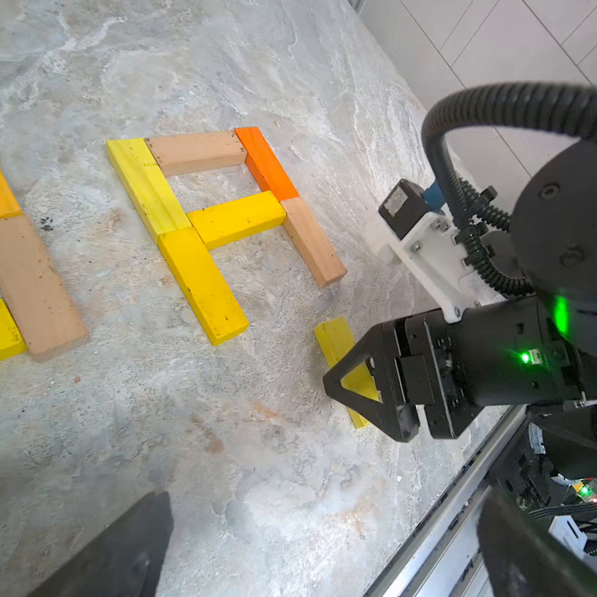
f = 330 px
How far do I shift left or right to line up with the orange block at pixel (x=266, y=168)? 5.8 centimeters to the left
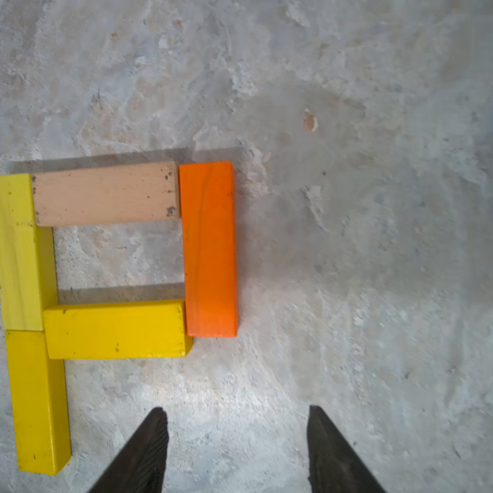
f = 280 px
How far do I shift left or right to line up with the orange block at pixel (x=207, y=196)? 1.5 centimeters to the left
